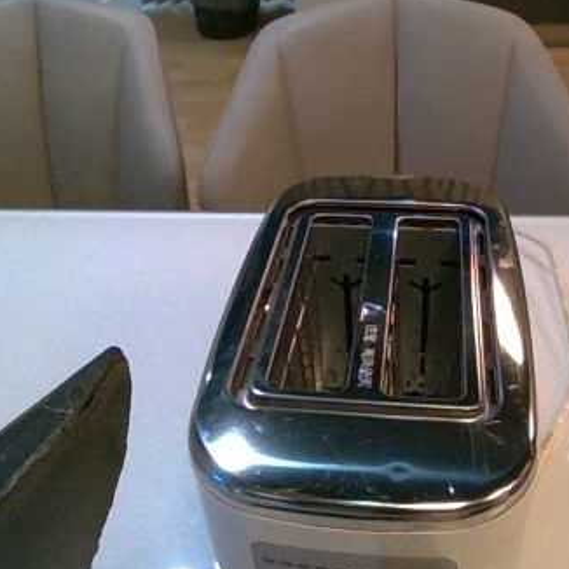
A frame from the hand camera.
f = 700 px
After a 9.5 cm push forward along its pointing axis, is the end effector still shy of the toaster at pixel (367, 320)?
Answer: yes
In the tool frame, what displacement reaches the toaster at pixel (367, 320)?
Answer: 0.4 cm to the left, 14.4 cm down, 19.7 cm forward
